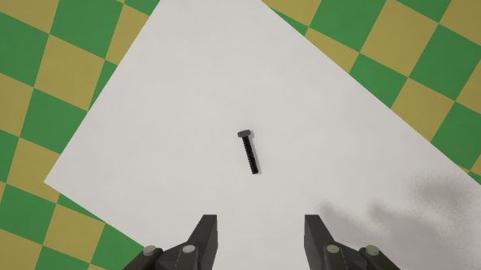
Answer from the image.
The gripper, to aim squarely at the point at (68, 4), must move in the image up.
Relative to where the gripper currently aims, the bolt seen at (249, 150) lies 1.3 cm left and 0.6 cm up.
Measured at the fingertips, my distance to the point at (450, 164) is 27.8 cm.
